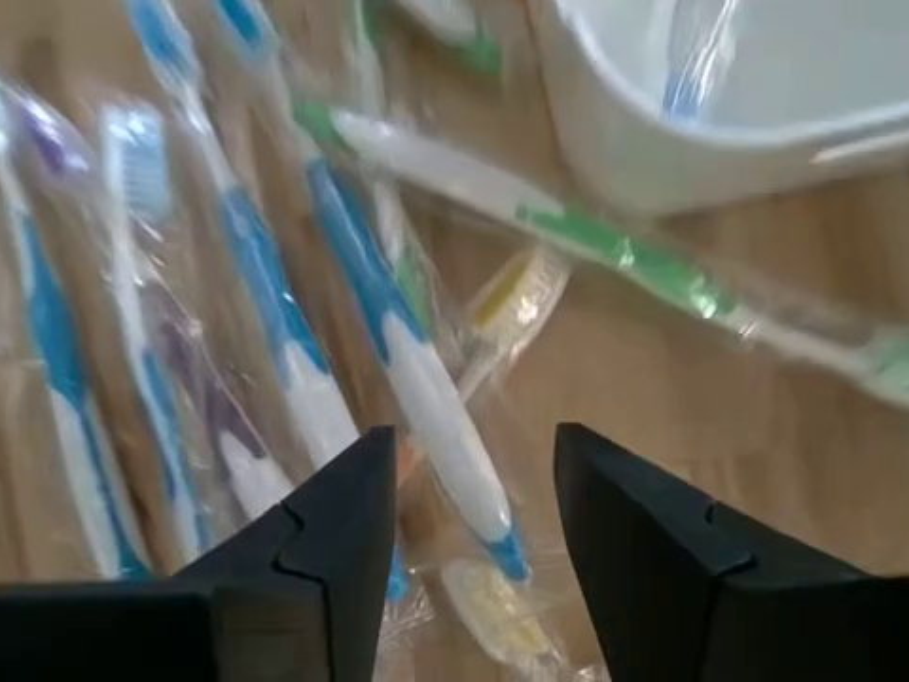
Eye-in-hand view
Operator: If a crop box centered on the blue-and-white toothbrush seen at (315, 400) were slid until it was centered on the whitish-blue toothbrush seen at (88, 461), would it slide left or right?
Robot: left
Operator: To centre the whitish-blue toothbrush seen at (88, 461) in the photo, should the camera be panned right or left?
Robot: left
